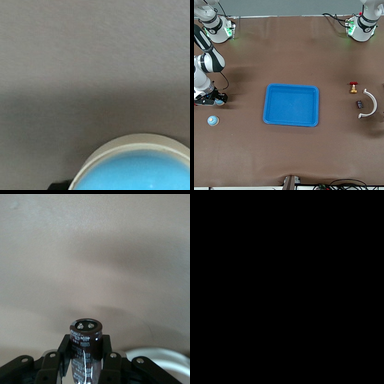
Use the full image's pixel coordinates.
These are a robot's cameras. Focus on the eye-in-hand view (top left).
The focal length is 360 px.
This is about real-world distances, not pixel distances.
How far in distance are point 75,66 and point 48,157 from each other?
0.134ft

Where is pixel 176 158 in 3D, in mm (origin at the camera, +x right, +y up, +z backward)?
(31, -24, -134)

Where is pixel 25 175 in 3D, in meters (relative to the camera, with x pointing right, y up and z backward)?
(-0.029, -0.035, -0.166)

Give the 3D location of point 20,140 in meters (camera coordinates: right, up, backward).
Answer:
(-0.031, -0.019, -0.165)

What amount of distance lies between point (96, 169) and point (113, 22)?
60mm

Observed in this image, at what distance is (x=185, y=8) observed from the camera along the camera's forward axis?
0.467 ft

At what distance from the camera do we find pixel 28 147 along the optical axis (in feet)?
0.54

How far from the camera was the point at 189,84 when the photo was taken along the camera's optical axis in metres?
0.14

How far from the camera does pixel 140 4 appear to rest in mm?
147

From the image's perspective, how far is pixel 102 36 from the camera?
152mm

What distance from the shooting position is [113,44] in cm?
15.1

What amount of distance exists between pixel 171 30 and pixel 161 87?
0.02 m

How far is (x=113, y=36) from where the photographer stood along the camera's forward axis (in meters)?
0.15

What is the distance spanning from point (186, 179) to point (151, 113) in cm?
3.4

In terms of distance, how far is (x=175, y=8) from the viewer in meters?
0.14

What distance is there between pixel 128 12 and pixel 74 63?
0.03 m

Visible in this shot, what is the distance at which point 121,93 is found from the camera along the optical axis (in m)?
0.15
